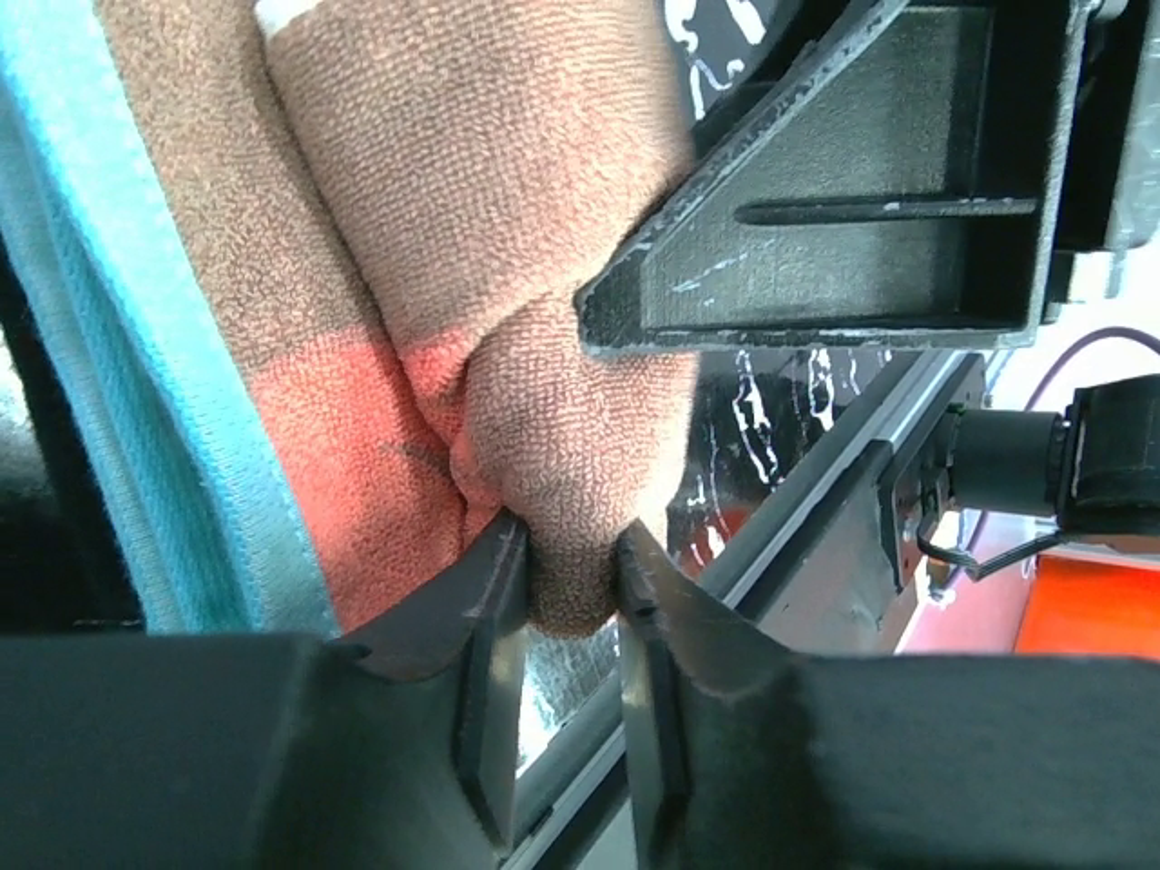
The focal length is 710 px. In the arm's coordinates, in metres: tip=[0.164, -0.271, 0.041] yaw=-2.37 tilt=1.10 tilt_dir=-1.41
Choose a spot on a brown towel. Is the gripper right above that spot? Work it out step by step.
Brown towel: pixel (490, 144)
Spot straight below the gripper: (484, 518)
Offset right in the picture ≈ -0.034 m
Offset up in the picture ≈ 0.068 m
Picture right, in the arm's axes = (cos(yaw), sin(yaw)) = (cos(-2.37), sin(-2.37)) = (-0.717, -0.697)
Picture up, in the arm's axes = (-sin(yaw), cos(yaw)) = (0.697, -0.717)
Move = offset right × picture right + offset up × picture up = -0.034 × (-0.717, -0.697) + 0.068 × (0.697, -0.717) = (0.072, -0.025) m
Target = tip + move = (0.164, -0.271) + (0.072, -0.025) = (0.236, -0.296) m
Length of the move = √(0.072² + (-0.025)²) = 0.076 m
Lined up (within 0.02 m)? 0.076 ≥ 0.02, so no
